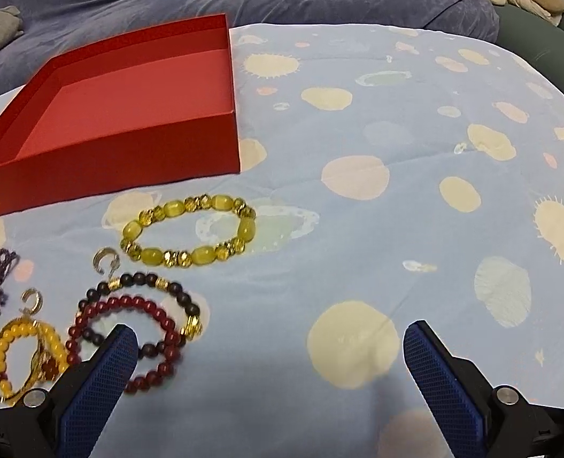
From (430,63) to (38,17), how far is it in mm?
1435

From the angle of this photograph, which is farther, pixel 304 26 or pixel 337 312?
pixel 304 26

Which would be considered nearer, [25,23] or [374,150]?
[374,150]

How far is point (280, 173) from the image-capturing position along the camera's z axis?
0.226m

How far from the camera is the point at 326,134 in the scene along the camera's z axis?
252 millimetres

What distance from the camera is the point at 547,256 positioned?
0.179m

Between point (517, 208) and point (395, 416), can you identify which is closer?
point (395, 416)

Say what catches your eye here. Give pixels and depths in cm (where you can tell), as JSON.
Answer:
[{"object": "dark red bracelets", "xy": [141, 304]}, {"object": "cloth", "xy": [430, 196], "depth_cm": 21.2}]

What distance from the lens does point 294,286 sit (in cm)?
17.4

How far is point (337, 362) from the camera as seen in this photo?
149mm

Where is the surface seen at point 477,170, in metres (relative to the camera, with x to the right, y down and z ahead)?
(0.156, -0.047, 0.229)

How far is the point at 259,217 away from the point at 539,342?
0.191 meters

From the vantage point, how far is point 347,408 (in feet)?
0.440

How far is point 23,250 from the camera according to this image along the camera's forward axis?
7.43 inches

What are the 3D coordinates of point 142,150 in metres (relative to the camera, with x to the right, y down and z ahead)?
(-0.089, -0.050, 0.196)

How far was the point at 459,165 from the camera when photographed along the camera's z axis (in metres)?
0.232

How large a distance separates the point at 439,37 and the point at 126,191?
0.505m

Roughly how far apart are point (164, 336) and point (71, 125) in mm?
260
